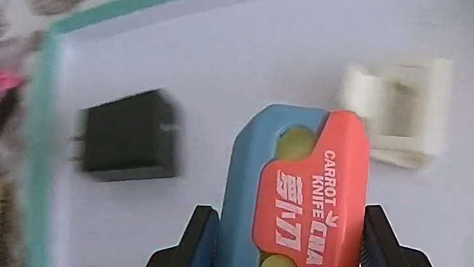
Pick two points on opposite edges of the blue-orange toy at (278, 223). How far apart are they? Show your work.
Actual size ≈ 3.9 cm
Opposite edges: (220, 216), (361, 233)
Apparent size = sqrt((361 - 220)^2 + (233 - 216)^2) = 142 px
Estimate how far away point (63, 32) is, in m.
0.23
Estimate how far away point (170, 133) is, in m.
0.20
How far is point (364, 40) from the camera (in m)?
0.22
